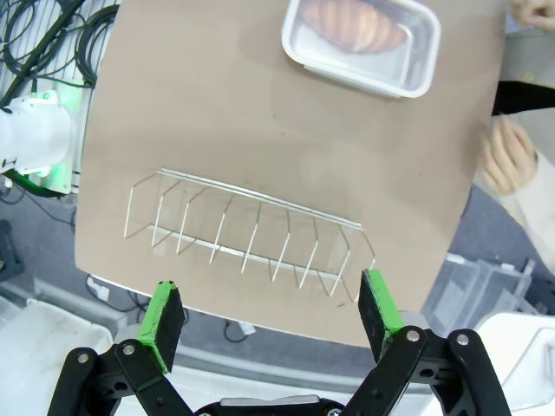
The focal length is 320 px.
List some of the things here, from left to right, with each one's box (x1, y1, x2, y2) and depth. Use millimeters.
silver wire rack: [124, 169, 375, 296], 453 mm
clear plastic container: [282, 0, 441, 98], 365 mm
pink striped food item: [302, 0, 407, 54], 339 mm
clear plastic storage box: [422, 254, 531, 337], 1344 mm
clear plastic container: [422, 254, 480, 337], 1399 mm
clear plastic container: [466, 260, 532, 328], 1409 mm

